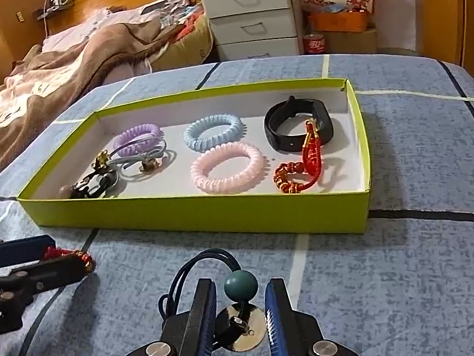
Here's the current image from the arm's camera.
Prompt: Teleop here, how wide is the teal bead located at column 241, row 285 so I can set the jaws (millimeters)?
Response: 13

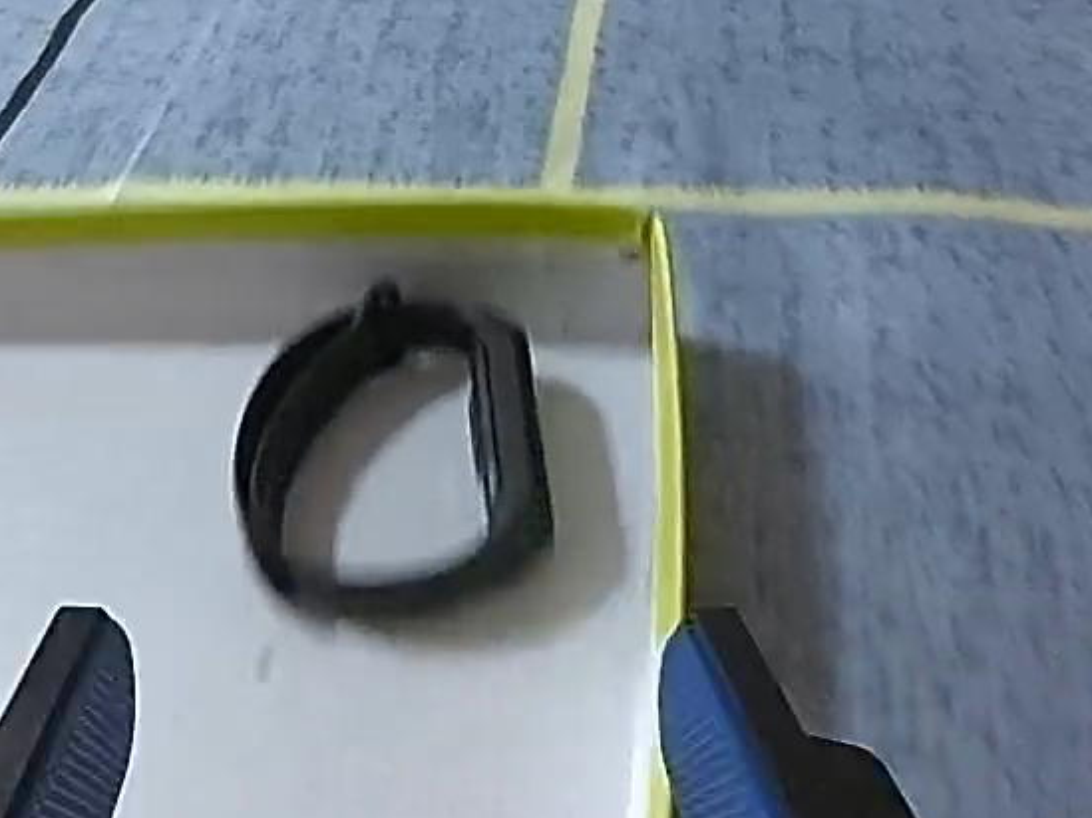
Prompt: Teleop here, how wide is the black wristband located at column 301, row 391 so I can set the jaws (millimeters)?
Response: 52

